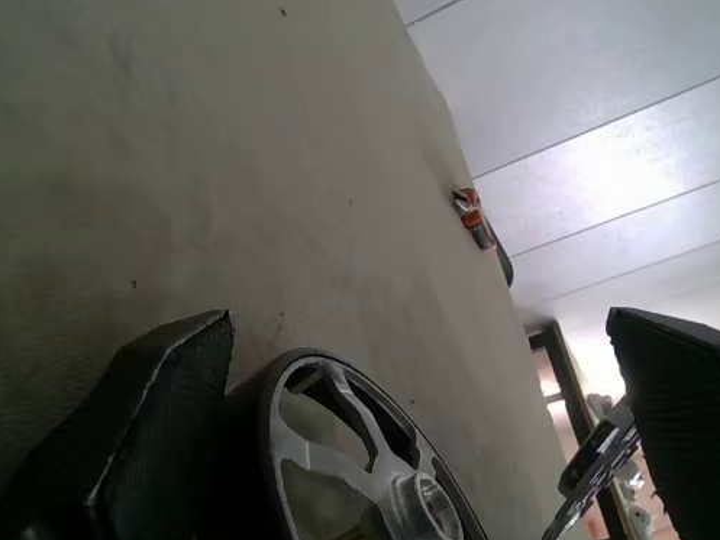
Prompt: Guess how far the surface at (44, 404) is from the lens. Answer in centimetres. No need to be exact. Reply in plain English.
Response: From the lens, the surface at (44, 404) is about 8 cm away.

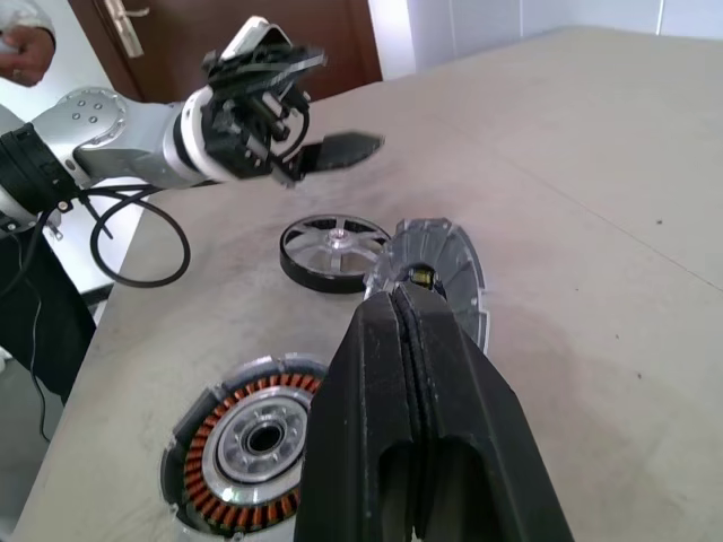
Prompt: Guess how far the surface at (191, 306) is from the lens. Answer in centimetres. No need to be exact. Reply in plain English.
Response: From the lens, the surface at (191, 306) is about 35 cm away.

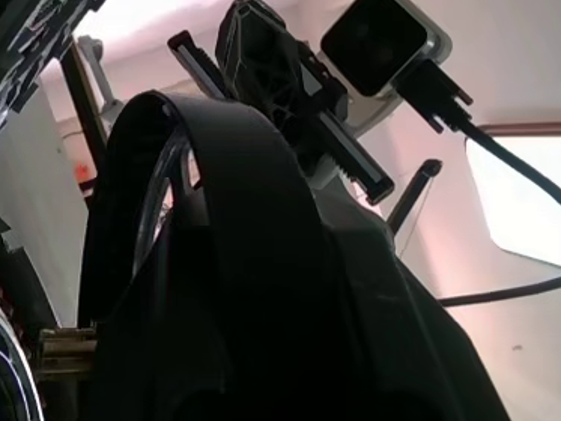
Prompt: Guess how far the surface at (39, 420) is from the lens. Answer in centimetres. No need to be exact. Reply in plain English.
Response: From the lens, the surface at (39, 420) is about 14 cm away.

